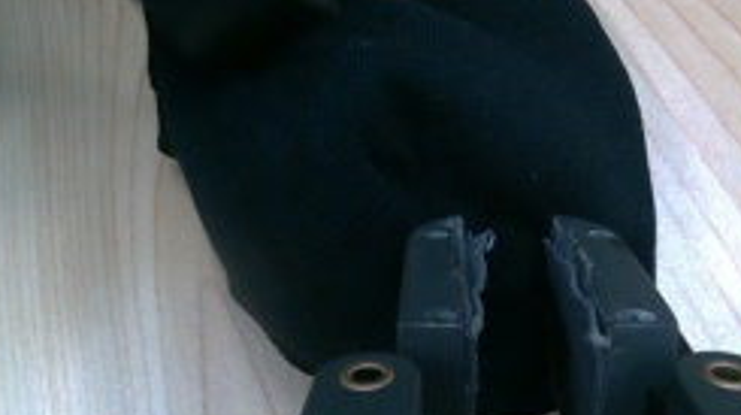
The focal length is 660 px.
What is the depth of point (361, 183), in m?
0.091
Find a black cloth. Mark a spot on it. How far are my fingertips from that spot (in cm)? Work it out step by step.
Where the fingertips would meet: pixel (507, 277), depth ≈ 11.2 cm
Black cloth: pixel (437, 107), depth ≈ 9.0 cm
Forward = object depth − fingertip depth = 9.0 − 11.2 = -2.2 cm
Right of the fingertips ≈ -1.1 cm
Down from the fingertips ≈ -2.4 cm
Distance = √(forward² + right² + down²) = √((-2.2)² + (-1.1)² + (-2.4)²) = 3.4 cm
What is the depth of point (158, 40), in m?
0.092
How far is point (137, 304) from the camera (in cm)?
13.3
